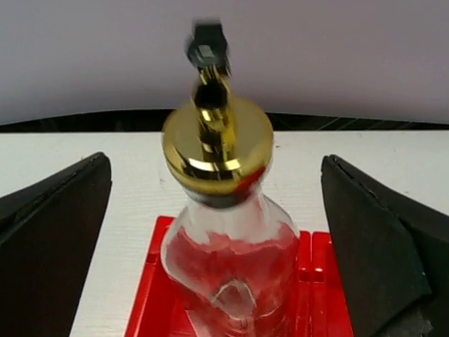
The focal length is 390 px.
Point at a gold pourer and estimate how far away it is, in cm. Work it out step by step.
Pixel: (218, 136)
Edges: (162, 141), (243, 99)
Apparent span = √((243 − 162)² + (141 − 99)²) = 91 px
Actual span ≈ 2.8 cm
Depth = focal length × actual span ÷ apparent span = 390 × 2.8 ÷ 91 = 12.0 cm
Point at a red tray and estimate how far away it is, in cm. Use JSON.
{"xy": [158, 329], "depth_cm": 28.6}
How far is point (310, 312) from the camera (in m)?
0.257
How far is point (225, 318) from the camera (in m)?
0.176
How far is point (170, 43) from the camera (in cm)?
41.7
